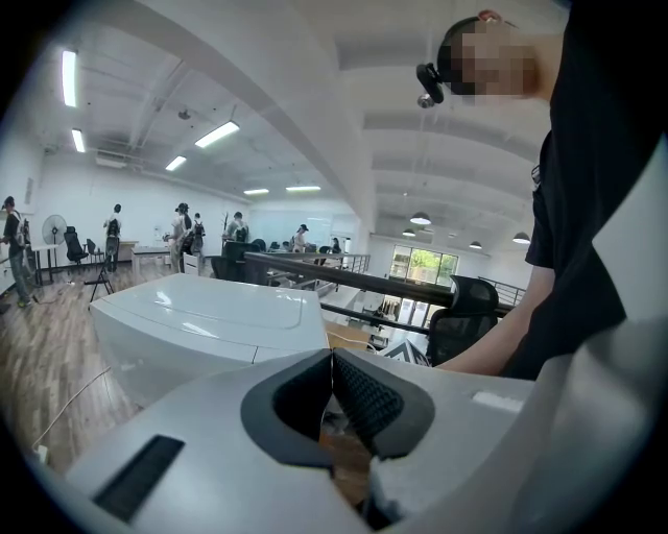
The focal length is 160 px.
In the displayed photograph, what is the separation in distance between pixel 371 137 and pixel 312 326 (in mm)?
3969

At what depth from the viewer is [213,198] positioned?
15.315 ft

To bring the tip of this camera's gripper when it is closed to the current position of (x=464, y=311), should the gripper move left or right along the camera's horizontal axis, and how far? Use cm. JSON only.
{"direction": "right", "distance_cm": 54.2}

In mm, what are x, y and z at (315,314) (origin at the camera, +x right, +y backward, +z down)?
(-35, -316, 96)

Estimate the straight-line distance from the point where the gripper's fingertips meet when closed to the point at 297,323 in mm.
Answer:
175

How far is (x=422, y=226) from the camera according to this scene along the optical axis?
17.023 ft

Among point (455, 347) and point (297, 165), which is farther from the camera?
point (297, 165)

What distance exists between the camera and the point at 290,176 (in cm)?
484.4

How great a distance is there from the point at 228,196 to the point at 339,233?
455.4cm

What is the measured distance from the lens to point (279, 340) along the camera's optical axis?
207 mm

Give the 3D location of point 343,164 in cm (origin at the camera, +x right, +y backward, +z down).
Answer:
(17.4, -216.4, -159.7)

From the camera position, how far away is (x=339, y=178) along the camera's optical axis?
2152 millimetres

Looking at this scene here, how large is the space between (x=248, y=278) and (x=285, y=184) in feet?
16.608

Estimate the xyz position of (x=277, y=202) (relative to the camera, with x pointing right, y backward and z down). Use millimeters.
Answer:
(-2045, -5402, -2407)

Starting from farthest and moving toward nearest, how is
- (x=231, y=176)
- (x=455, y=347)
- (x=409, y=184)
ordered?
1. (x=231, y=176)
2. (x=409, y=184)
3. (x=455, y=347)

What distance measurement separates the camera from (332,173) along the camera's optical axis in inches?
77.39

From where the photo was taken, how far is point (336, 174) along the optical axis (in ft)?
6.624

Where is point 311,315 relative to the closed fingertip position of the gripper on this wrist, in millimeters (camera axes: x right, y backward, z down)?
(-50, -196, 42)

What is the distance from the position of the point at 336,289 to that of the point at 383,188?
3.565 metres

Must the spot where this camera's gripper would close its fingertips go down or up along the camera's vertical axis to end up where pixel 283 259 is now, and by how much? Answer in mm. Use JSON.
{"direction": "up", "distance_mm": 115}

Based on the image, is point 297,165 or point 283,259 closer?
point 283,259

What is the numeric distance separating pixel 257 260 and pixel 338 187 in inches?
78.46

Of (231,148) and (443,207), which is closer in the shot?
(231,148)

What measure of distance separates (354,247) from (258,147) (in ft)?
13.206

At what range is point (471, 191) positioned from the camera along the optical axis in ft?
10.978

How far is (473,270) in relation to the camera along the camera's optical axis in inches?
183.04

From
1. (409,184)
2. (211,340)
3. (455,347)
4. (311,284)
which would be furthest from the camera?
(409,184)
